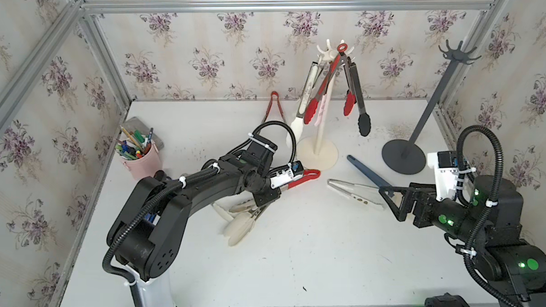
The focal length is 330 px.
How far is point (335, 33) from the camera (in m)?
1.09
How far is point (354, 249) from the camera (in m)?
0.88
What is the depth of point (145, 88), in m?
1.23
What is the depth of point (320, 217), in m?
0.94
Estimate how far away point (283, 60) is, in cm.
115.8
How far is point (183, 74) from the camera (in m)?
1.18
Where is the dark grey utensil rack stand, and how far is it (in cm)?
(396, 154), 110.4 cm
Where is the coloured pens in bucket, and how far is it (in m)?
(134, 145), 0.978 m
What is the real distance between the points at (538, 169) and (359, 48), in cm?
61.4
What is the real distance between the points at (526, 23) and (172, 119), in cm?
110.7
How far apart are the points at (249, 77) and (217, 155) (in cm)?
31.3
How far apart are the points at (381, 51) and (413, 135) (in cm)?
31.9
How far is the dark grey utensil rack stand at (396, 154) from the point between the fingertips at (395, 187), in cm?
43.0
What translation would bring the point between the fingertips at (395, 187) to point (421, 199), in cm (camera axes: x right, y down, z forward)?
1.0, 0.3, -10.2
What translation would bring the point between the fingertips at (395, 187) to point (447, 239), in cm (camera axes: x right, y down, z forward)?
5.8, 7.7, -10.1
